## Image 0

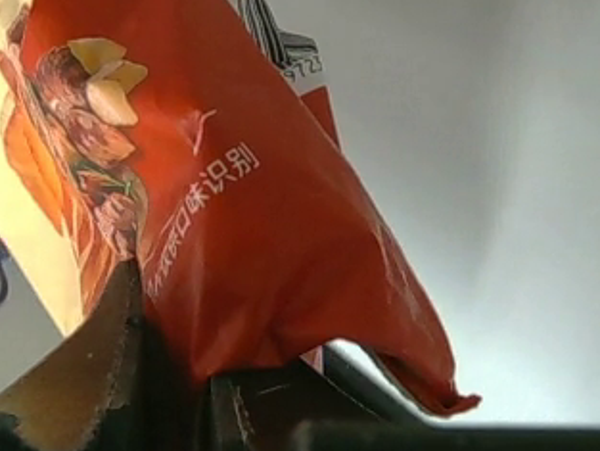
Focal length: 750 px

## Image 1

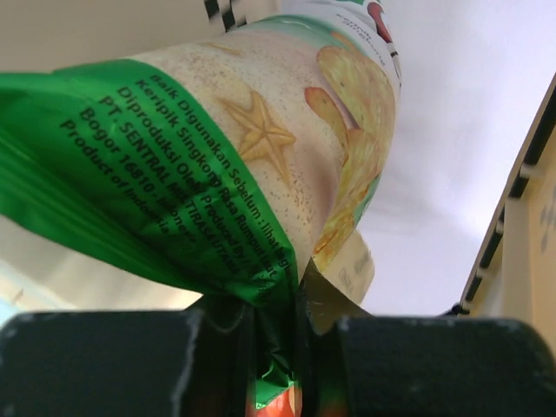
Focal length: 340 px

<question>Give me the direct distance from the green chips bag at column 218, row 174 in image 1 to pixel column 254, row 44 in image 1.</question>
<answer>Approx. 2.2 in.</answer>
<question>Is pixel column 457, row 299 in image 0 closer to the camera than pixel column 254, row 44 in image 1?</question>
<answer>No.</answer>
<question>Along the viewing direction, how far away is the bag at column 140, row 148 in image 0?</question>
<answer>Approx. 4.6 in.</answer>
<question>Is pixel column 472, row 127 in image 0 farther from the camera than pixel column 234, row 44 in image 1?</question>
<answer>Yes.</answer>
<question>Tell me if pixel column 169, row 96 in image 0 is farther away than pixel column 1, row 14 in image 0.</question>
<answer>No.</answer>
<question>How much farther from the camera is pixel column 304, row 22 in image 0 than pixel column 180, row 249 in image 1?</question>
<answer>8.1 in.</answer>
